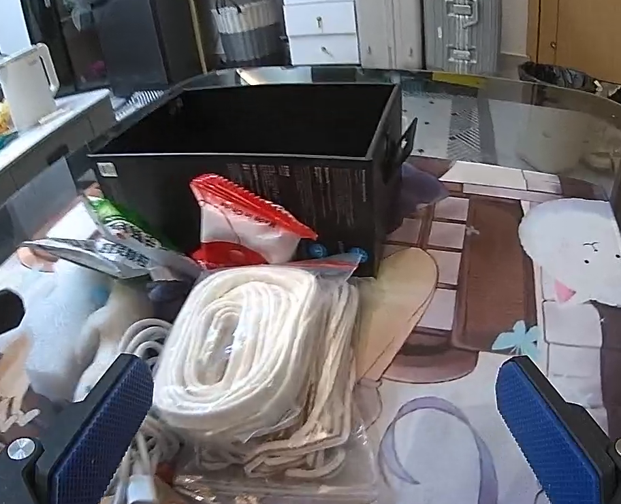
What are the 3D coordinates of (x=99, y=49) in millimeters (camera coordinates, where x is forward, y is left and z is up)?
(2253, 1395, 1311)

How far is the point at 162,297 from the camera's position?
19.1 centimetres

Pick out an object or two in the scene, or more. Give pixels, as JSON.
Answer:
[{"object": "bagged rope coil", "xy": [255, 351]}]

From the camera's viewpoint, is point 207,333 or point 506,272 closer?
point 207,333

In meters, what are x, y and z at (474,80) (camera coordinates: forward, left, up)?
(0.516, -0.227, 0.239)

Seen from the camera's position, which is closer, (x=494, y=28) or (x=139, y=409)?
(x=139, y=409)

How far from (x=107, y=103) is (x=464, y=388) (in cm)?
121.5

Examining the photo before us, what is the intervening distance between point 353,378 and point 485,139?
30.1 cm

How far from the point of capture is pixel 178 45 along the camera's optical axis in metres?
2.096

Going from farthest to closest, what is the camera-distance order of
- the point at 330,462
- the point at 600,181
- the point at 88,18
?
the point at 88,18
the point at 600,181
the point at 330,462

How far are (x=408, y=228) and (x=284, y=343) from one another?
0.141 meters

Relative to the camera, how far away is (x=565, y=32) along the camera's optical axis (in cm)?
173.0

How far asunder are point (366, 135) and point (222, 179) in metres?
0.138

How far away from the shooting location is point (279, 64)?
2060mm

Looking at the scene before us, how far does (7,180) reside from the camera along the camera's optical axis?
775mm

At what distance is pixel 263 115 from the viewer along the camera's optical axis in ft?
0.994

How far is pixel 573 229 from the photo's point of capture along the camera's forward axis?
239mm

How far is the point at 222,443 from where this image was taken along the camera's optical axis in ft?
0.436
